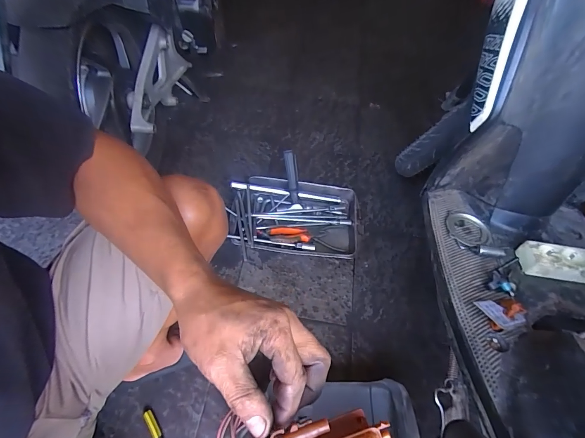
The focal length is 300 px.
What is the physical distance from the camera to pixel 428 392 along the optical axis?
0.666 m

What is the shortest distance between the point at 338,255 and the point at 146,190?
21.93 inches

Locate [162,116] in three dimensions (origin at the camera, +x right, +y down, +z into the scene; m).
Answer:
(-0.469, -0.373, 1.099)

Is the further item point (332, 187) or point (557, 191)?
point (332, 187)

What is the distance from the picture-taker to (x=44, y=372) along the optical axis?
353mm

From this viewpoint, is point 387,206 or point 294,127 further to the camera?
point 294,127

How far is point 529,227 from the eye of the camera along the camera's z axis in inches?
23.99

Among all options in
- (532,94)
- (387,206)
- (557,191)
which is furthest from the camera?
(387,206)

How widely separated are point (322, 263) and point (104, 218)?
0.597 m

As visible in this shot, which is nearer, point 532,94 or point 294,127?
point 532,94

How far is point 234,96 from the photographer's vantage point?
1.240m

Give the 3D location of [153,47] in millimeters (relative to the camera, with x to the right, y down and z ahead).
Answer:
(-340, -422, 745)

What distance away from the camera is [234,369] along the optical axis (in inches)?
8.68

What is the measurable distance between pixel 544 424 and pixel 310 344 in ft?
0.991

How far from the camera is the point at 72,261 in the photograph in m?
0.414

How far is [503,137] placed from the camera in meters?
0.561

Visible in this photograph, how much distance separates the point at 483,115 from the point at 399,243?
46.6 cm

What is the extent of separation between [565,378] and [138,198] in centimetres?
51.3

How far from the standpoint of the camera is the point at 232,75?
127.9cm

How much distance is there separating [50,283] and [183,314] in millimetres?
298

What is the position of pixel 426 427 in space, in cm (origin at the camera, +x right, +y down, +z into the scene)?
(28.1, 43.6, 63.6)

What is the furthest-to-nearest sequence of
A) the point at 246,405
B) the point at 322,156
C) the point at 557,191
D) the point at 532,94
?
the point at 322,156
the point at 557,191
the point at 532,94
the point at 246,405

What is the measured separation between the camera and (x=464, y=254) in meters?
0.572
